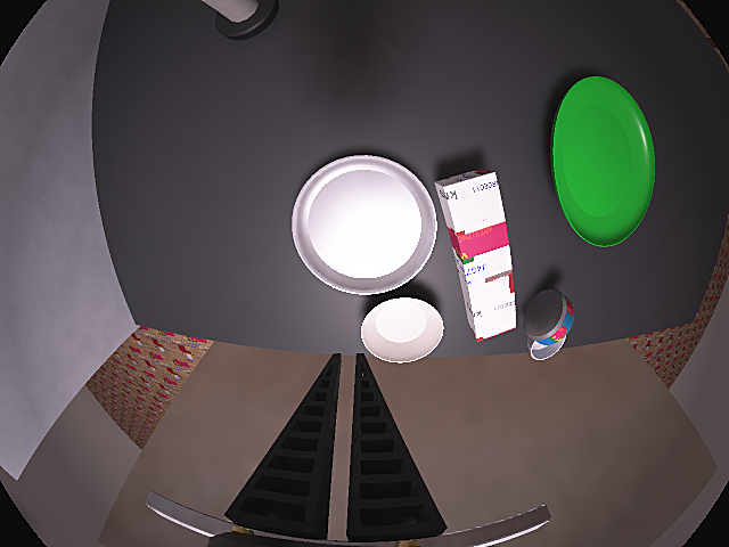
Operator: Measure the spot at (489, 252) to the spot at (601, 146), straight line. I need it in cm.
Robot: 27.6 cm
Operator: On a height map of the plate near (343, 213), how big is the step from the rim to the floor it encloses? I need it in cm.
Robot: 1.4 cm
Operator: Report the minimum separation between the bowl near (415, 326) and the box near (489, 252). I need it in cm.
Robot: 4.2 cm
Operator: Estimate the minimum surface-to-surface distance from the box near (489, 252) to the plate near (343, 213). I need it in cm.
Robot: 1.2 cm
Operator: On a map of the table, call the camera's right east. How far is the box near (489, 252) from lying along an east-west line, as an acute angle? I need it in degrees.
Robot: 69 deg
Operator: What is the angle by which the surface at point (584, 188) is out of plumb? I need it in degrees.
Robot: 90 deg
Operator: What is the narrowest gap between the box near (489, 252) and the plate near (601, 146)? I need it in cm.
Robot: 9.4 cm
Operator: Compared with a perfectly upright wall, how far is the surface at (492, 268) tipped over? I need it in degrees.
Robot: 90 deg
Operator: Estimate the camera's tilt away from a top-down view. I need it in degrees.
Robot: 26 deg
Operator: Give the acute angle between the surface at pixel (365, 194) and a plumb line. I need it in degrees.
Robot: 90 deg
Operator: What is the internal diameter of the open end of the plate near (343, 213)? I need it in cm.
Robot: 17.9 cm
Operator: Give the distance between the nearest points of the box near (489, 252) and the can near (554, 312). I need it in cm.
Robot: 3.0 cm
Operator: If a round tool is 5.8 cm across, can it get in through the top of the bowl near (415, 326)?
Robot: yes
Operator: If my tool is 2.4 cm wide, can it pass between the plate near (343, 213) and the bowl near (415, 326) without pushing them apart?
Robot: no
